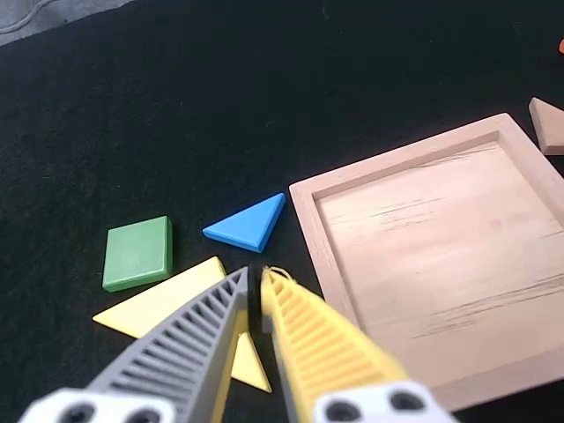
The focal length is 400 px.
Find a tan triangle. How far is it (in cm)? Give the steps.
Location: (551, 126)
Edge pixels: (546, 103), (546, 155)
Span in the image = 155 - 103 = 52 px
Actual span ≈ 2.6 cm
Depth = focal length * actual span / span in the image = 400 * 2.6 / 52 = 20.0 cm
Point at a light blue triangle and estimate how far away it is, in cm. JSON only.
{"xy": [248, 226], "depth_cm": 20.1}
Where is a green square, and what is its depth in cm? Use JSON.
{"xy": [137, 252], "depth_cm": 20.4}
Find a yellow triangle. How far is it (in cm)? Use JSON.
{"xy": [163, 304], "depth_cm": 18.6}
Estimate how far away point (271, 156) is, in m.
0.230
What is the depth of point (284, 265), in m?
0.192
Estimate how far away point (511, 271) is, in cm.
16.8
